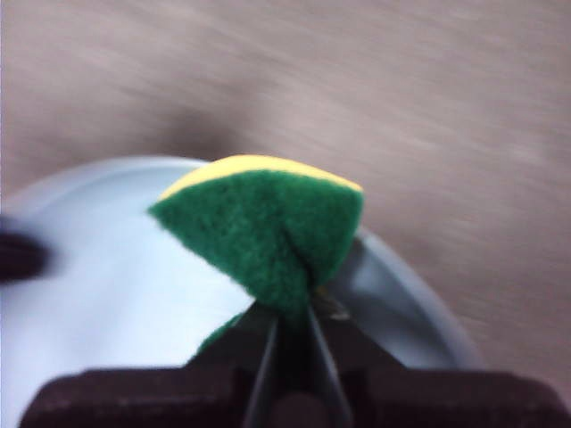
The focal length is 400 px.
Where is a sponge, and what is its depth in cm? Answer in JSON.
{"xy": [270, 220], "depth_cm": 11.1}
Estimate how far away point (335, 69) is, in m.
0.339
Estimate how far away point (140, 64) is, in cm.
35.3
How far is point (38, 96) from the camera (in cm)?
34.7
